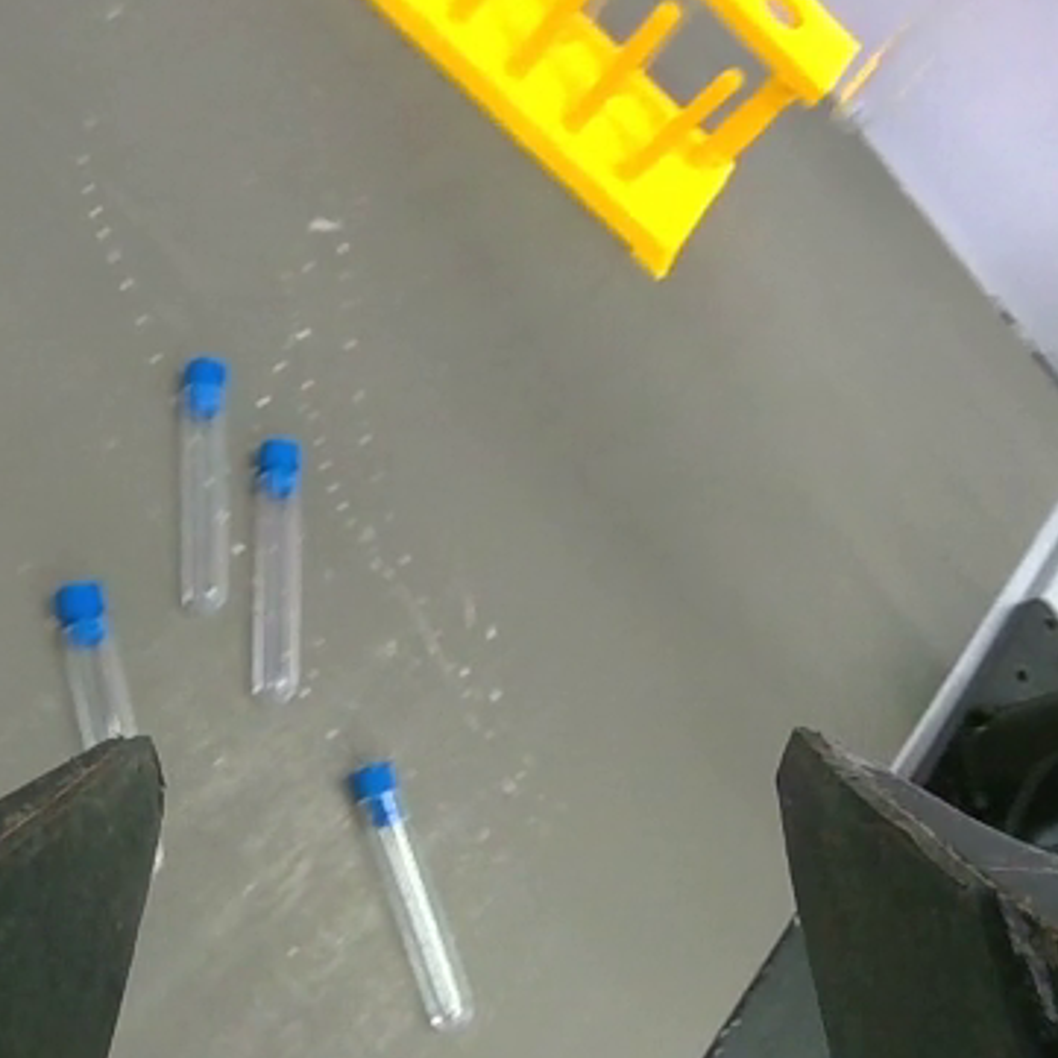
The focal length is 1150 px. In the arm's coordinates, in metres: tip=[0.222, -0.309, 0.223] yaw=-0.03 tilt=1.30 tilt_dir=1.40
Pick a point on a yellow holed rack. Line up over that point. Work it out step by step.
Yellow holed rack: pixel (511, 30)
Spot straight below the gripper: (138, 940)
Offset right in the image ≈ 0.107 m
Offset up in the image ≈ 0.378 m
Image right, in the arm's axes = (cos(yaw), sin(yaw)) = (cos(-0.03), sin(-0.03)) = (1.000, -0.030)
Image up, in the arm's axes = (-sin(yaw), cos(yaw)) = (0.030, 1.000)
Move = offset right · image right + offset up · image up = 0.107 · (1.000, -0.030) + 0.378 · (0.030, 1.000) = (0.118, 0.375) m
Goal = tip + move = (0.222, -0.309) + (0.118, 0.375) = (0.340, 0.066) m
Length of the move = √(0.118² + 0.375²) = 0.393 m
Lined up already (within 0.02 m)? 0.393 ≥ 0.02, so no
